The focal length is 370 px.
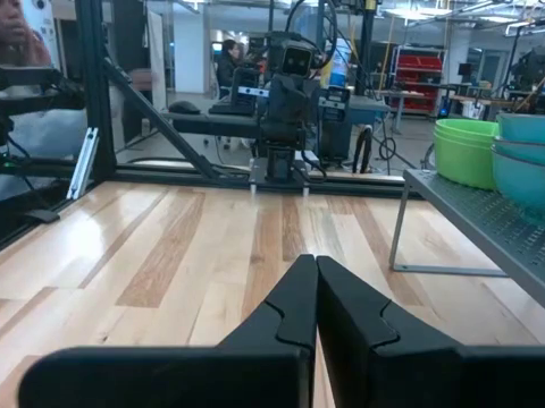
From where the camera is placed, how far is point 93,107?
2.266 feet

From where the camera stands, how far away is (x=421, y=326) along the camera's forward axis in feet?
0.21

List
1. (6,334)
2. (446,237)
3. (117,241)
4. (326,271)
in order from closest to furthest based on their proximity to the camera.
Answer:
(326,271) → (6,334) → (117,241) → (446,237)

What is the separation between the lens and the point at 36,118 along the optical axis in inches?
30.91

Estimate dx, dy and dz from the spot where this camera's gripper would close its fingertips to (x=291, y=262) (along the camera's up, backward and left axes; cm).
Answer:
(-5.9, -38.2, -1.2)

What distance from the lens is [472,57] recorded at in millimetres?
3728

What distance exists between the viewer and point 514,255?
0.804 ft

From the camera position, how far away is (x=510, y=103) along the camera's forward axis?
10.990 feet

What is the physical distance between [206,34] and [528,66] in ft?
10.02

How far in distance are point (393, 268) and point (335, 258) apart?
3.05 inches

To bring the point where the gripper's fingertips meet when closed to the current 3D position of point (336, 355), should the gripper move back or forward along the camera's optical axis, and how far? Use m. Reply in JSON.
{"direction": "back", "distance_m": 0.029}

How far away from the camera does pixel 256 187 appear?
76.1 cm

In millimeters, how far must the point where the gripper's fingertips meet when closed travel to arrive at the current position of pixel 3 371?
320

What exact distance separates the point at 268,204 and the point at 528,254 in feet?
1.56

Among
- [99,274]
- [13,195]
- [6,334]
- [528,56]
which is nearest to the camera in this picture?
[6,334]

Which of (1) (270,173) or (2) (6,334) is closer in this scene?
(2) (6,334)

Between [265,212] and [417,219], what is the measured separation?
27.6cm

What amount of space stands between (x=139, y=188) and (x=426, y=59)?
3743mm

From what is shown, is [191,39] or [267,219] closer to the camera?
[267,219]

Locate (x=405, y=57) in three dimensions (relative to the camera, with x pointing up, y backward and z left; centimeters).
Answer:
(148.8, -368.9, -135.1)

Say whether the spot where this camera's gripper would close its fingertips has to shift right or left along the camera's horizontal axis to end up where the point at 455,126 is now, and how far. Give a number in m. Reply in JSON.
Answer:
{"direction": "right", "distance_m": 0.211}

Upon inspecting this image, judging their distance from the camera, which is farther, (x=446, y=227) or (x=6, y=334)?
(x=446, y=227)

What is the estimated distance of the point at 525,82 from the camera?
3389 millimetres

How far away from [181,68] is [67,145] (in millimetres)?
3200

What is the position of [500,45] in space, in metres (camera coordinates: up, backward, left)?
(1.603, -3.652, -2.304)

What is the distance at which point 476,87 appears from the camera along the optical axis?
139.70 inches

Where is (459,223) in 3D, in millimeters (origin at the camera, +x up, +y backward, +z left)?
(-17, -310, -160)
